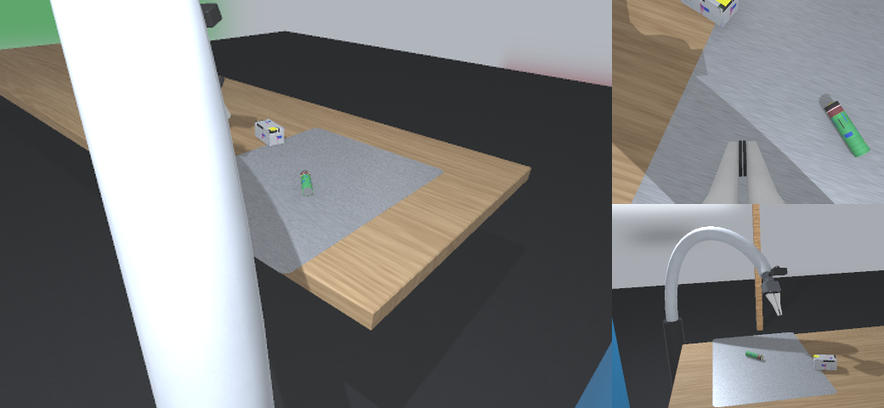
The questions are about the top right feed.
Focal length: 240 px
For this image, determine the depth of the battery at pixel [846, 129]. Reply in plain English.
Answer: I'd estimate 266 mm.
From this vantage point, how far off is point [825, 201]? Reply in plain English.
Answer: Its depth is about 253 mm.
What's the distance from my viewpoint to point [693, 94]? Reply in plain English.
Answer: Estimated at 277 mm.
what is distance of point [841, 50] to the camera
Reply in plain English.
Answer: Its depth is about 322 mm.
distance from the battery at pixel [846, 129] to point [841, 50]? Reply in plain English.
Answer: ~117 mm
How far into the scene is point [704, 114], counting from the camera? Reply in plain English.
Answer: About 270 mm.
Based on this photo, what's the distance between point [704, 114] and point [630, 92]? Reply in plain English.
Answer: Roughly 89 mm in a straight line.
Depth estimate for point [864, 137], please. Reply in plain English.
Answer: Its depth is about 283 mm.
